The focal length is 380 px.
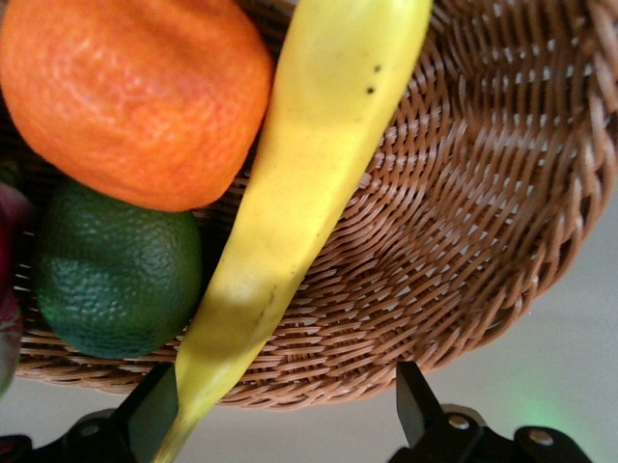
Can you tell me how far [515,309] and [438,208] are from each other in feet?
0.179

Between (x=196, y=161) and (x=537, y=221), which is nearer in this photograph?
(x=196, y=161)

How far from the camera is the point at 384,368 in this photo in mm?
172

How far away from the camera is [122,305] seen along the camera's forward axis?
13.4cm

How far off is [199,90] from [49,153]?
47 mm

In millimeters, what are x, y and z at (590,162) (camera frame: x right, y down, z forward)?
(83, -21, 110)

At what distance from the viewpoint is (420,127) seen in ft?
0.533

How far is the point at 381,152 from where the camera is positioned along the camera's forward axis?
0.169m

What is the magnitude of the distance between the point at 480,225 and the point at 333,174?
0.069 metres

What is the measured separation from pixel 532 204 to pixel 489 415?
256 millimetres

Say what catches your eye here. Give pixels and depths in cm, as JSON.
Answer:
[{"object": "orange fruit", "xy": [136, 96], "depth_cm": 8.9}, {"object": "dark green fruit", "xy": [117, 275], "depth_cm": 13.0}, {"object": "banana", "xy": [300, 213], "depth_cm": 13.4}]

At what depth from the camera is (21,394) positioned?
0.284 metres

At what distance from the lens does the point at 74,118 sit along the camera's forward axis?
0.091m

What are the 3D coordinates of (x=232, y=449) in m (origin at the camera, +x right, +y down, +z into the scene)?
(-0.072, 0.196, 0.336)

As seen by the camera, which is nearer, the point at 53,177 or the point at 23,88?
the point at 23,88

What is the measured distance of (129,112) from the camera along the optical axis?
3.55 inches

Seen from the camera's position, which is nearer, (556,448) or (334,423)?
(556,448)

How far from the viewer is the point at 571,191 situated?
0.117 metres
